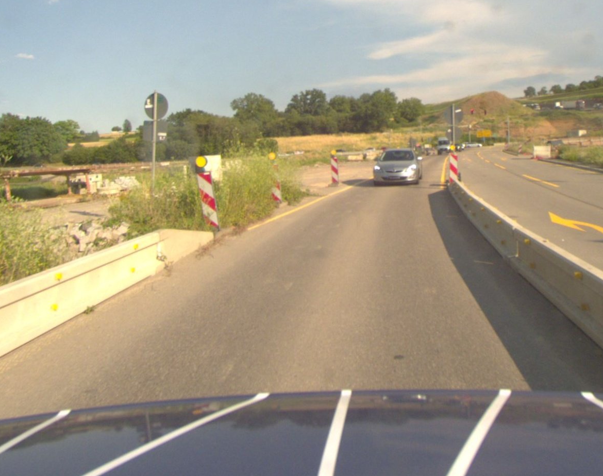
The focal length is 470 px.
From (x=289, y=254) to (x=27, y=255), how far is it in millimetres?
3783

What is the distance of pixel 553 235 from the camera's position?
8.22 metres

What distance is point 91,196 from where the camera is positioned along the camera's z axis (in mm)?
20195

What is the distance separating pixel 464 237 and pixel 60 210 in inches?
550

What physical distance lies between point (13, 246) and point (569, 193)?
48.1 feet

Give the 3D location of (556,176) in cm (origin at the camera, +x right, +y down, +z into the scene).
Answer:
(1165, -272, 2024)

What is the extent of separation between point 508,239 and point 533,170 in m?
21.6

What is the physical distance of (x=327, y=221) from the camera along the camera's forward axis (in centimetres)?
1080

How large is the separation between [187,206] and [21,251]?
533 centimetres

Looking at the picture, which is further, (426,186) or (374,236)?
(426,186)

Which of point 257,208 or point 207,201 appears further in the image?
point 257,208

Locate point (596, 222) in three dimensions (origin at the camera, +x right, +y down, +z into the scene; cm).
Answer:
(612, -30, 925)

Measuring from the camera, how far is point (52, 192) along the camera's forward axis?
797 inches

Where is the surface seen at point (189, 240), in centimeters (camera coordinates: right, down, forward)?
(-186, -1, 832)

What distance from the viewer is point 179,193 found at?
9.95 m

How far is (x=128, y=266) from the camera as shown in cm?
577

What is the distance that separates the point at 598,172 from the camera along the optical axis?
21245 mm

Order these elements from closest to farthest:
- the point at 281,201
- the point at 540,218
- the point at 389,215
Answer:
the point at 540,218 → the point at 389,215 → the point at 281,201

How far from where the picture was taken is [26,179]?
1858 cm

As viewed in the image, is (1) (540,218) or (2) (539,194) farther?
(2) (539,194)

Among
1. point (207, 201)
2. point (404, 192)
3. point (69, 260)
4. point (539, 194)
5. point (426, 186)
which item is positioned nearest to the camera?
point (69, 260)

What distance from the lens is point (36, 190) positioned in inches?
803

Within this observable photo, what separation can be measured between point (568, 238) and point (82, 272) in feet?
24.0
